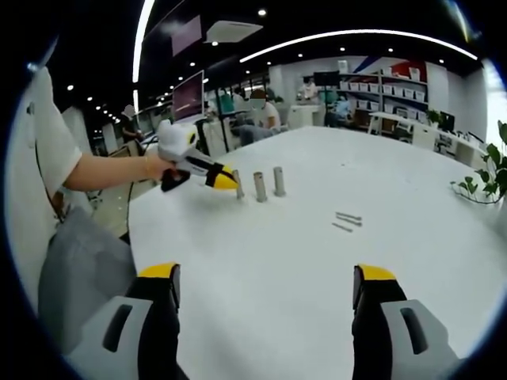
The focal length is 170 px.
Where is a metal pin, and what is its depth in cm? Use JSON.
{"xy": [257, 176], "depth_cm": 33.5}
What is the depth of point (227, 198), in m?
0.399
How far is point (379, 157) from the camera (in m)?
0.513
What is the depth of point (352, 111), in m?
4.147
